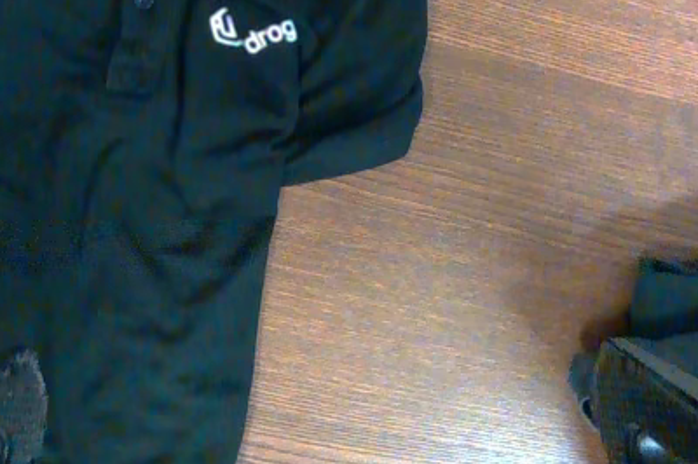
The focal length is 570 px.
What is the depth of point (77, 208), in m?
0.315
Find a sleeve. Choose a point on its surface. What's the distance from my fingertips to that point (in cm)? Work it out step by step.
Where the fingertips would meet: pixel (316, 372), depth ~ 9.5 cm
Sleeve: pixel (362, 51), depth ~ 31.4 cm
Ahead = object depth - fingertip depth = 31.4 - 9.5 = 21.9 cm
Right of the fingertips ~ 2.3 cm
Down from the fingertips ~ -10.0 cm
Straight-line distance = sqrt(ahead**2 + right**2 + down**2) = sqrt(21.9**2 + 2.3**2 + (-10.0)**2) = 24.2 cm
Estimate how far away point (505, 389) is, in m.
0.339
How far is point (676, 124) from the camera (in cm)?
34.5
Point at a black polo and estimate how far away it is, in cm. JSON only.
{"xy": [98, 39], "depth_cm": 31.7}
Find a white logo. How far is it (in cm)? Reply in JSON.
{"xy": [280, 32], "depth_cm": 31.0}
